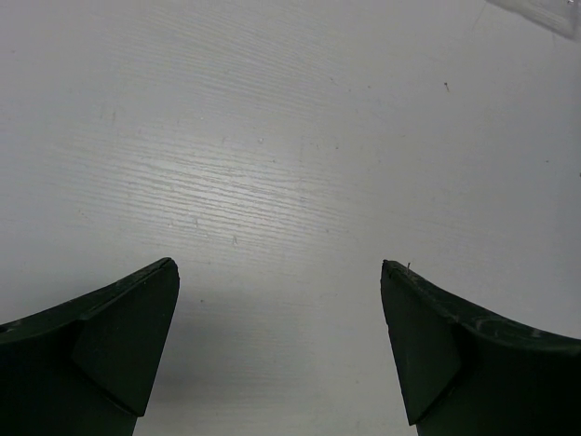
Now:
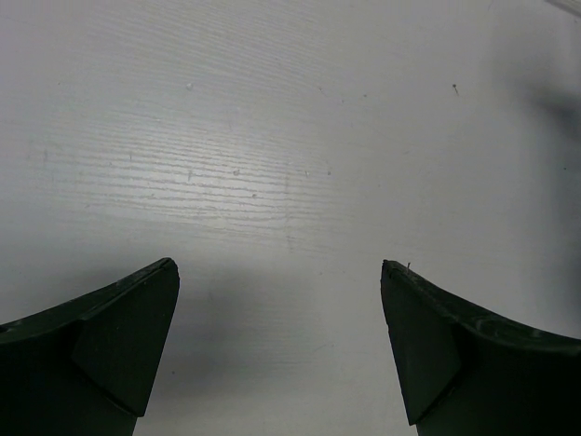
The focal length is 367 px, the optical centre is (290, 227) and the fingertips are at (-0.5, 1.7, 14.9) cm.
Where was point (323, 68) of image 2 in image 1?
[334, 63]
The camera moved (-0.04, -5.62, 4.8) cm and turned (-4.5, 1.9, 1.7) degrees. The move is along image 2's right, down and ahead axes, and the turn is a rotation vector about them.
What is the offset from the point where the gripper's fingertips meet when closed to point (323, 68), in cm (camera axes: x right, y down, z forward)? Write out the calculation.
Same point in image 1: (334, 63)
Lens distortion: small
Without the rotation = (334, 63) rotated by (4.5, -1.9, -1.7) degrees = (318, 27)
Disparity in y = 27 - 68 = -41 px
Pixels from centre = 27 - 227 = -200 px
Depth = (focal length * move down - pixels from centre * move ahead) / disparity = (367 * (-5.62) - (-200) * 4.8) / (-41) = (-2062.54 - (-960)) / (-41) = -1102.54 / (-41) = 26.9 cm
Right of the camera = (x - centre x) * depth / focal length = (323 - 290) * 26.9 / 367 = 2.4 cm
Down from the camera = (y - centre y) * depth / focal length = (68 - 227) * 26.9 / 367 = -11.7 cm
Offset = (right, down, depth) - fingertips = (2.4, -11.7, 26.9) - (-0.5, 1.7, 14.9) = (2.9, -13.4, 12.0) cm
Would the fingertips close on that exact spot? no
